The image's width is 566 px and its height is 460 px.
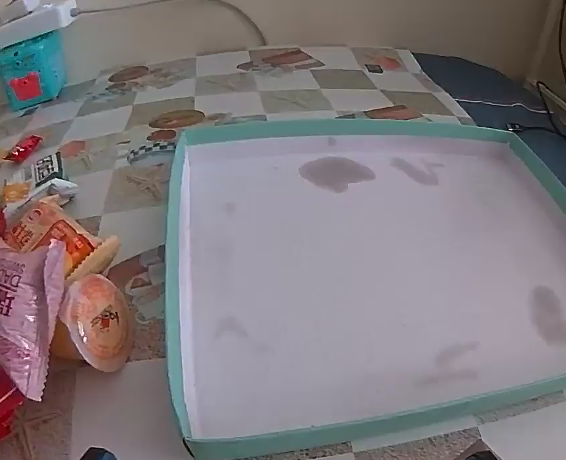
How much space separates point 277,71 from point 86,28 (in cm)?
27.1

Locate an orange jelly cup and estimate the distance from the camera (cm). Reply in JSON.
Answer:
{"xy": [96, 328], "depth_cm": 17.8}

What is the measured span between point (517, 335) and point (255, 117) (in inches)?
11.48

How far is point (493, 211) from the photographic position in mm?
293

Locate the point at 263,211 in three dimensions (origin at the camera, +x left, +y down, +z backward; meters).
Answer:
(0.013, -0.013, -0.277)

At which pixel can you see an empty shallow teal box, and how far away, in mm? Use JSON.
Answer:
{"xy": [412, 275], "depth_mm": 239}

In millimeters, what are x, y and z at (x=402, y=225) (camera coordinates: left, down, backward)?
(-81, -5, -272)

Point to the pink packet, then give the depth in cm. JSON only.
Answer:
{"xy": [8, 305], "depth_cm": 14.3}

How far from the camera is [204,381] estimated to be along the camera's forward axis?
0.607 feet

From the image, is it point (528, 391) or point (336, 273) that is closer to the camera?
point (528, 391)

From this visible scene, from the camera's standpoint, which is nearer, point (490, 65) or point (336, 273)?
point (336, 273)

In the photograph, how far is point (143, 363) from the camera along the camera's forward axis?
0.635 ft

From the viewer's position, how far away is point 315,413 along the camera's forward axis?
0.174 metres

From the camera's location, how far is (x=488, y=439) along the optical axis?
16.4 cm

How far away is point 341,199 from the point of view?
11.36 inches

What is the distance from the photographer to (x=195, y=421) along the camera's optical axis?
0.170 metres

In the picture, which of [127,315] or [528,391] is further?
[127,315]

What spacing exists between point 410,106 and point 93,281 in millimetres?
363

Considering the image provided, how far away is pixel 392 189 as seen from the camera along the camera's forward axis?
0.301 m

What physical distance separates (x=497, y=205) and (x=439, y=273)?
10.7 centimetres
